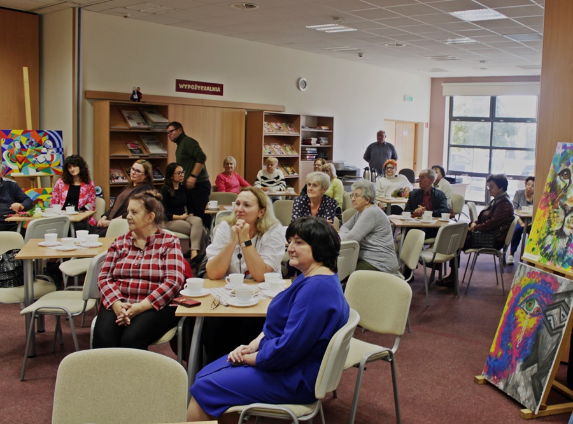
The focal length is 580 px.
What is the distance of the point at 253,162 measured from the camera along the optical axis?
33.6 ft

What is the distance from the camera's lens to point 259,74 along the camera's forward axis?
34.7ft

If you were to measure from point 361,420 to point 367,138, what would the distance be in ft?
35.1

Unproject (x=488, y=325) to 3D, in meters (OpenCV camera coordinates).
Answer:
(1.87, 1.05, 5.36)

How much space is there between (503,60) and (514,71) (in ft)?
7.20

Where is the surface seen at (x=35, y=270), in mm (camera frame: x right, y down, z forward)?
(-2333, 546, 5398)

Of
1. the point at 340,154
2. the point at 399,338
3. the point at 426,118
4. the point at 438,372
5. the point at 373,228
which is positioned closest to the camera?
the point at 399,338

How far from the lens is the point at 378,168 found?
12586 mm

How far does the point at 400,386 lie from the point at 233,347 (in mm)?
1247

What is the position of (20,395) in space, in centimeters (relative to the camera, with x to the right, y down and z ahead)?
(-168, 116, 366)

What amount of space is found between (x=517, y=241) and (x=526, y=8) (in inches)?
131

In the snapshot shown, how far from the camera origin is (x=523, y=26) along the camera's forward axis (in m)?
8.28

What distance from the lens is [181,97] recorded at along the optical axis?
9.21 m

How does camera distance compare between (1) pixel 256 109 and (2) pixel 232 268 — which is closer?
(2) pixel 232 268

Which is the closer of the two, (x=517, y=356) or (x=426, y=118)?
(x=517, y=356)

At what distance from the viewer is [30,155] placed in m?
7.72

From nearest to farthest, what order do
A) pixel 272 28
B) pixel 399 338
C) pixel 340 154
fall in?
pixel 399 338 < pixel 272 28 < pixel 340 154

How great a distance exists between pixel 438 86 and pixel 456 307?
11277mm

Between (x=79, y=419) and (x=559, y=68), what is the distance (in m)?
3.66

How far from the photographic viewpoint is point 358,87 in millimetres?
13156

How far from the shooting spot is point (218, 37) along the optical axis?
9758 mm

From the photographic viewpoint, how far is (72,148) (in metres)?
8.09
